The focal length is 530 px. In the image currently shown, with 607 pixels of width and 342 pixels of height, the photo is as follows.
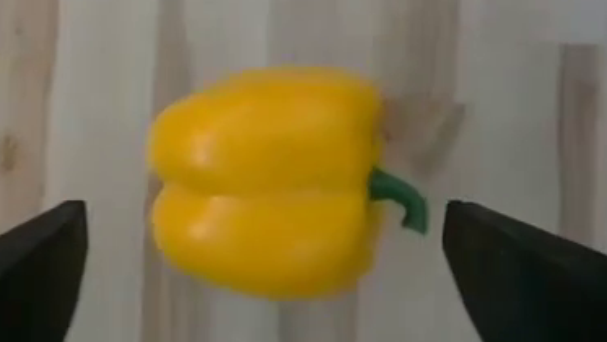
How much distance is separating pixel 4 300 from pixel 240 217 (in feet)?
0.289

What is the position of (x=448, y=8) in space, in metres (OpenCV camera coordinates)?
(0.059, -0.067, 0.224)

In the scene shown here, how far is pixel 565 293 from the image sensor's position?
82 millimetres

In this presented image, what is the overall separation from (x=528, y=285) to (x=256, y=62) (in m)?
0.154

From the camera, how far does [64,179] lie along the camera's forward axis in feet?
0.706

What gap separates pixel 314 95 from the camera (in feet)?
0.523

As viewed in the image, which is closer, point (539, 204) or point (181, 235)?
point (181, 235)

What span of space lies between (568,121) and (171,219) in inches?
6.56

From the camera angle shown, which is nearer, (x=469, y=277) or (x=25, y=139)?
(x=469, y=277)

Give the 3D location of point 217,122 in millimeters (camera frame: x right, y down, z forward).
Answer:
(-27, -15, 158)

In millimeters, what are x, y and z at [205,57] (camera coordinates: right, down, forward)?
(-42, -48, 217)

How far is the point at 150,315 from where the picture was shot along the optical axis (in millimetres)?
222

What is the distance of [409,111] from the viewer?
226mm

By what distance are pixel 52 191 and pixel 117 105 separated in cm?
4.7

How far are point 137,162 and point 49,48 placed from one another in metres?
0.063

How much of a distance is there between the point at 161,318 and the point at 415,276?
0.353 ft

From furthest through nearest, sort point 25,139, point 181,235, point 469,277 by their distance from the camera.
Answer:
1. point 25,139
2. point 181,235
3. point 469,277

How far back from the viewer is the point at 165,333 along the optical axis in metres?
0.223

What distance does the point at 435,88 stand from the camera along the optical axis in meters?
0.226

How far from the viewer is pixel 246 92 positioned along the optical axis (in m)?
0.163

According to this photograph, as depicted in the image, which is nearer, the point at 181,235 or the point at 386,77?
the point at 181,235

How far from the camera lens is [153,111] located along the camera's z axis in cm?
21.6

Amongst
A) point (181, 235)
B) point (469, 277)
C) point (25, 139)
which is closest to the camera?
point (469, 277)
